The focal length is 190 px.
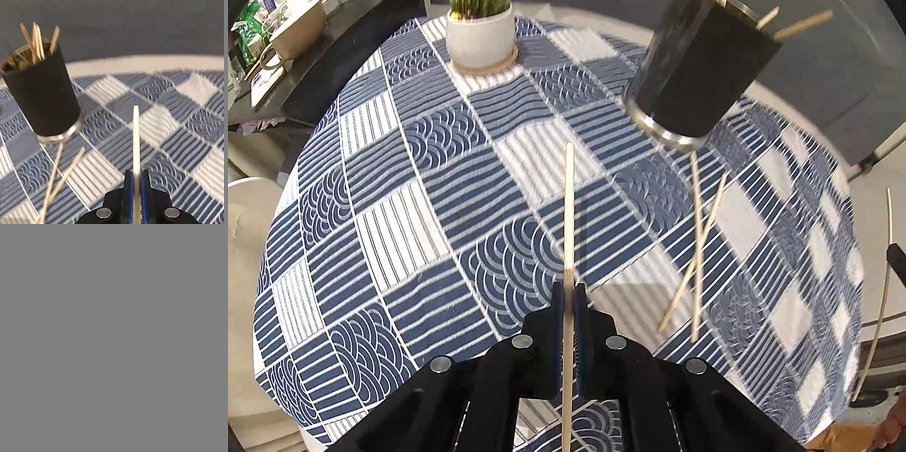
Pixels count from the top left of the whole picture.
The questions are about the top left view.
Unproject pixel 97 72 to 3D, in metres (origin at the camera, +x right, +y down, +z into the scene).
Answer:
(-0.040, -0.105, 0.495)

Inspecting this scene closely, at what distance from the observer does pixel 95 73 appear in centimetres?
49.2

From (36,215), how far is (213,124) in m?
0.355

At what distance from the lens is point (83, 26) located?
0.449 m

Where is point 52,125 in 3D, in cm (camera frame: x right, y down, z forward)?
(-10.8, 2.3, 32.7)

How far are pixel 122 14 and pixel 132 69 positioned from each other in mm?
145

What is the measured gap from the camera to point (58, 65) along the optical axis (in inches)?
10.99

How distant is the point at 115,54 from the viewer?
504mm

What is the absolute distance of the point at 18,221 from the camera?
0.247 metres

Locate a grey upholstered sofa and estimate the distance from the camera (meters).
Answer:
[127, 5], 0.398 meters

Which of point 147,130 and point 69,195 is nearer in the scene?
point 69,195

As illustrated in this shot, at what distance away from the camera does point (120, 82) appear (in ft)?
1.467

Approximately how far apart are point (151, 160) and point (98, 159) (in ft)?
0.295

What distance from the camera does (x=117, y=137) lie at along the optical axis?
0.337m

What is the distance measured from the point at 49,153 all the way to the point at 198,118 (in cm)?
28.9

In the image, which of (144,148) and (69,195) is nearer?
(69,195)

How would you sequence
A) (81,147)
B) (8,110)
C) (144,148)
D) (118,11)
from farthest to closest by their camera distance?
(8,110) > (118,11) > (81,147) > (144,148)

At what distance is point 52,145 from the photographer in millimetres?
348
